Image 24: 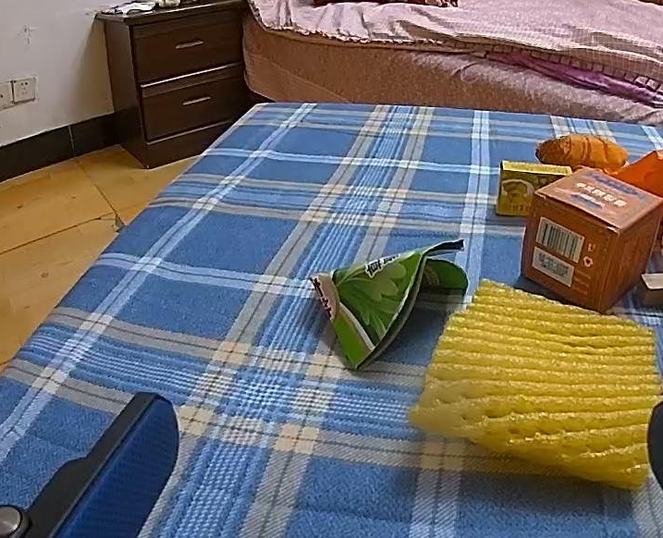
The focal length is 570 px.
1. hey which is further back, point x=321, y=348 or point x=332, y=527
Point x=321, y=348.
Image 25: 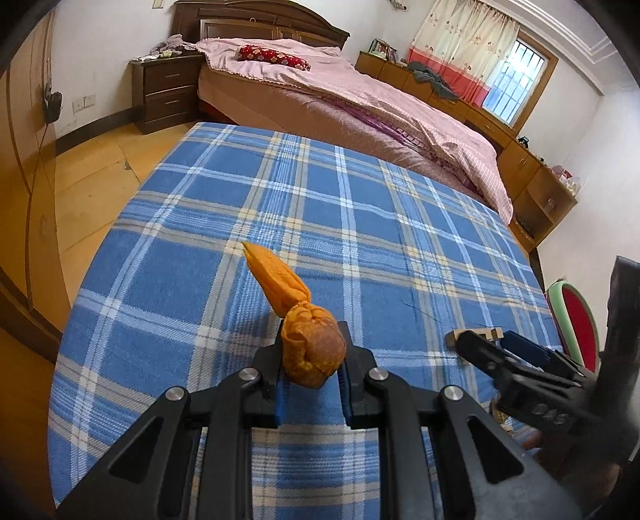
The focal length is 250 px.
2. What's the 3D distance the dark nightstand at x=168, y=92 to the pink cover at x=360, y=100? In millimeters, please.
Approx. 1192 mm.
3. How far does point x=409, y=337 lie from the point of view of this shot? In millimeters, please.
Approx. 161 mm.
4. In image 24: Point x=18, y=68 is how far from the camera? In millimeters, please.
Approx. 1694 mm.
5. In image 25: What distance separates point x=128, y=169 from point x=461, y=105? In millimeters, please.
Approx. 3291 mm.
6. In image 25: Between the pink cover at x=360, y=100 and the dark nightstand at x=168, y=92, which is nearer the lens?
The pink cover.
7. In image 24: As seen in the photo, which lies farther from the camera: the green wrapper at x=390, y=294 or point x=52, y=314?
Point x=52, y=314.
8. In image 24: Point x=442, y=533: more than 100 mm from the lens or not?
Yes.
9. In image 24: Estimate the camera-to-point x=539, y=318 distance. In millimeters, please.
Approx. 196 mm.
